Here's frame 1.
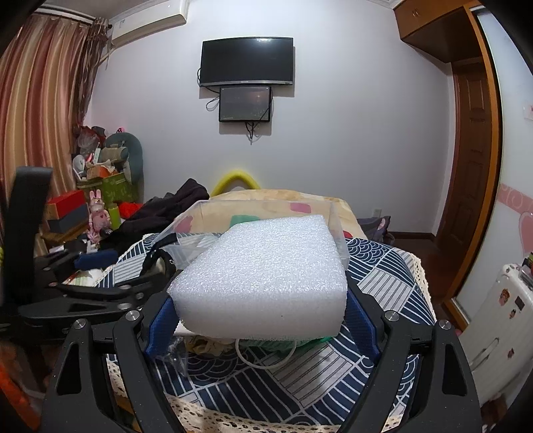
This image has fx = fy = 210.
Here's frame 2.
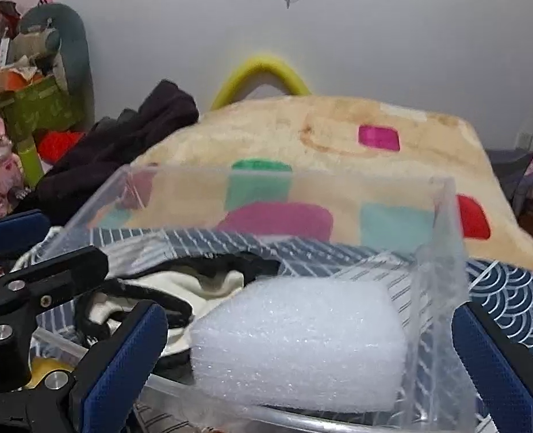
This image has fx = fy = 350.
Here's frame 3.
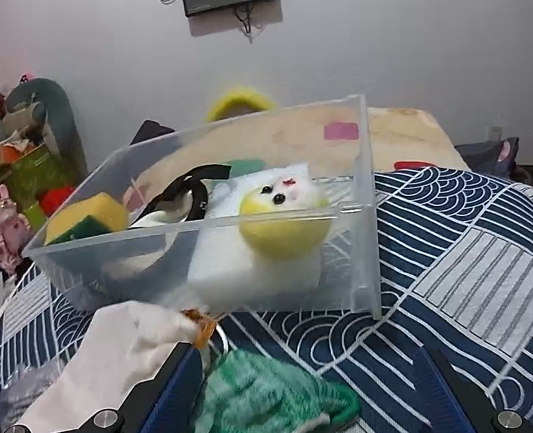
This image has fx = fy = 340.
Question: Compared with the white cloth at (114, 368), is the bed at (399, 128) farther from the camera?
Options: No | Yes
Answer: Yes

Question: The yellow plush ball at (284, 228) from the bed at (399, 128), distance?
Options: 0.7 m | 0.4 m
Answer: 0.7 m

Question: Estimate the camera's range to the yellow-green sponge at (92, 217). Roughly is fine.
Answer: 0.2 m

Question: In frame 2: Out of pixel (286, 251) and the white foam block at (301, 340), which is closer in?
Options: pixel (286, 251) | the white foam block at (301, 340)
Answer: the white foam block at (301, 340)

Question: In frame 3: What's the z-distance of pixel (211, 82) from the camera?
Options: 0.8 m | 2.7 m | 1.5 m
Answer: 1.5 m

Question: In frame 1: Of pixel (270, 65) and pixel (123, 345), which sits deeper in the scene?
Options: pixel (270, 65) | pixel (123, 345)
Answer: pixel (270, 65)

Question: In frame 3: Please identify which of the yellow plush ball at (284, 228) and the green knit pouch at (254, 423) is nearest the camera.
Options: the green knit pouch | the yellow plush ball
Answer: the green knit pouch

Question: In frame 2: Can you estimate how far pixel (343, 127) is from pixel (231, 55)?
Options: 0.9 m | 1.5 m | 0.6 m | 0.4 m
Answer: 0.9 m

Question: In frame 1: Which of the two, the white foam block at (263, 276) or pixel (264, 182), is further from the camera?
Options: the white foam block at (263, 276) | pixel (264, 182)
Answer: pixel (264, 182)

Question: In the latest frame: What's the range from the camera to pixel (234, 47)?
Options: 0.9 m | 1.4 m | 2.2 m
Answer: 1.4 m

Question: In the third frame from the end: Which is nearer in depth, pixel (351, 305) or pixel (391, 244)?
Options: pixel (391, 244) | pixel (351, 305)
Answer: pixel (351, 305)

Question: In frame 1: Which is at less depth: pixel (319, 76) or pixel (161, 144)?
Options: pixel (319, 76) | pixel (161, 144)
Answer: pixel (319, 76)

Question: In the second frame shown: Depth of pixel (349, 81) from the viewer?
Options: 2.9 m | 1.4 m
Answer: 1.4 m

